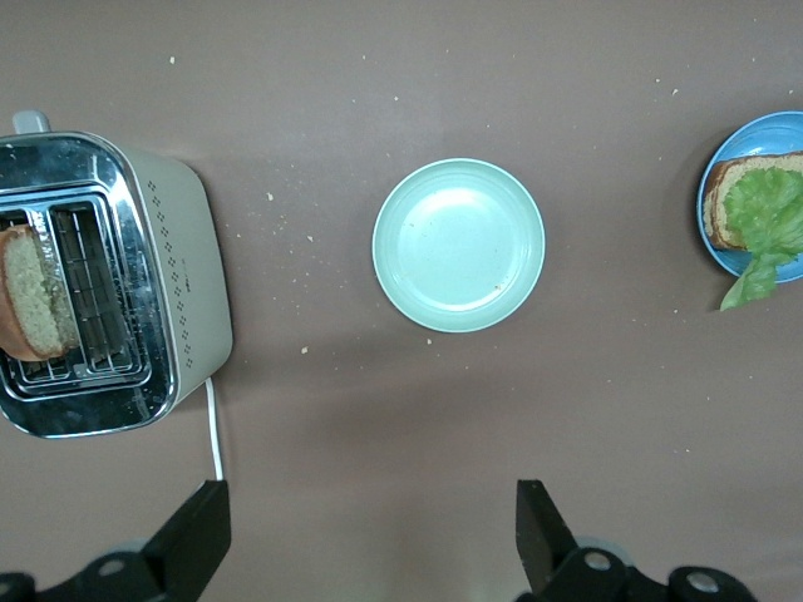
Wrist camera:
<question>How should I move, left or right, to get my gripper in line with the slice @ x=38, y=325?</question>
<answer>Left.</answer>
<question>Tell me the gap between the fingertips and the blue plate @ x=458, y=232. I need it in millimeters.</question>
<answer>Around 438mm to the blue plate @ x=458, y=232.</answer>
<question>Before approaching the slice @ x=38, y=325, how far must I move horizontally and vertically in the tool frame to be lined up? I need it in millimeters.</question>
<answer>The gripper should go 269mm left and 30mm up.</answer>
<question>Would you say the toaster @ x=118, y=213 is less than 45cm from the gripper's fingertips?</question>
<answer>Yes.</answer>
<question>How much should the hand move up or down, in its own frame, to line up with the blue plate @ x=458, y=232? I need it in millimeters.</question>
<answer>Move 113mm up.</answer>
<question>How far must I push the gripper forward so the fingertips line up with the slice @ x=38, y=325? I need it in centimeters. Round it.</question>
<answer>20cm or so.</answer>
